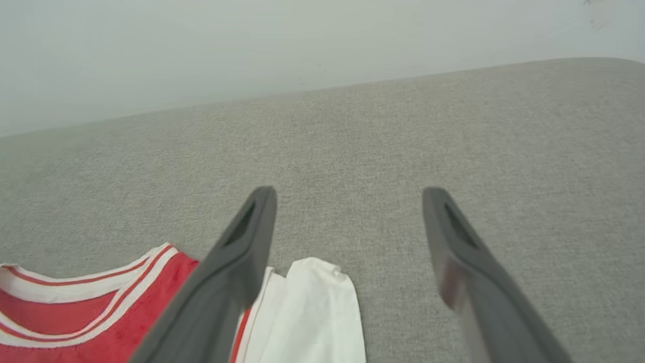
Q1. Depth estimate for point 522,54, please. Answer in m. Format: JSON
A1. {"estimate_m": 0.573}

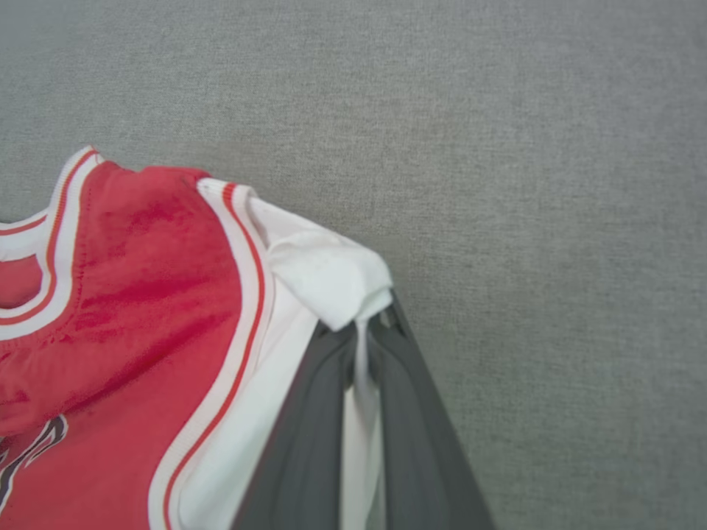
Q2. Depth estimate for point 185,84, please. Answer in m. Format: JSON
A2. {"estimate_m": 0.211}

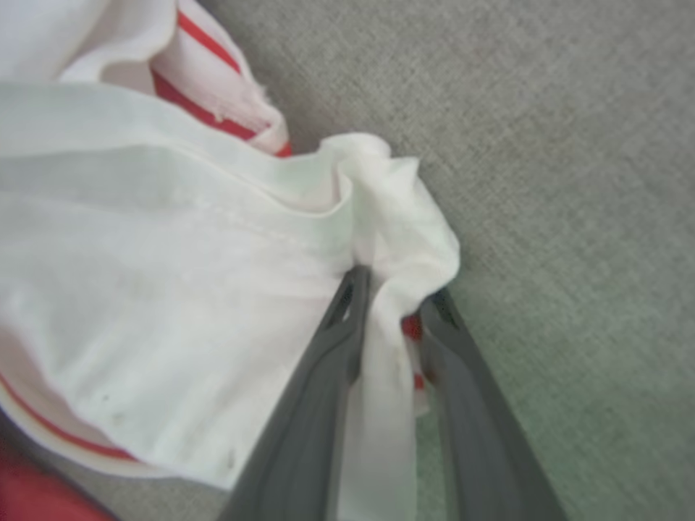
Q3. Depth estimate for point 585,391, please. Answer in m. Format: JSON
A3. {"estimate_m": 0.084}

